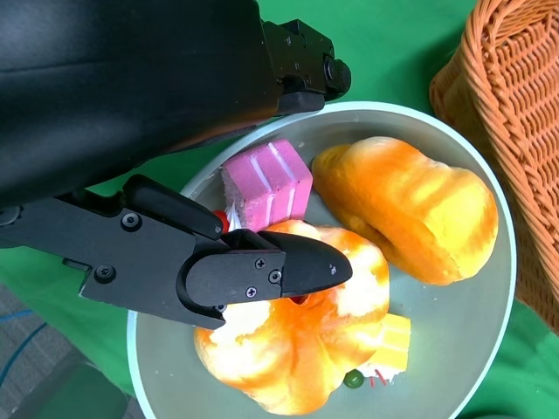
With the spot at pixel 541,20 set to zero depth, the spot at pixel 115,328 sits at -47 millimeters.
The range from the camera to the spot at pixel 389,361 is 221 millimeters.
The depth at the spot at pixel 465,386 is 212 millimeters.
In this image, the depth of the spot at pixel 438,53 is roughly 265 millimeters.
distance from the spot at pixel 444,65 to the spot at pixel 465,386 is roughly 231 millimeters
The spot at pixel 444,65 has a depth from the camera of 267 millimeters.
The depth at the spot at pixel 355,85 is 251 millimeters.
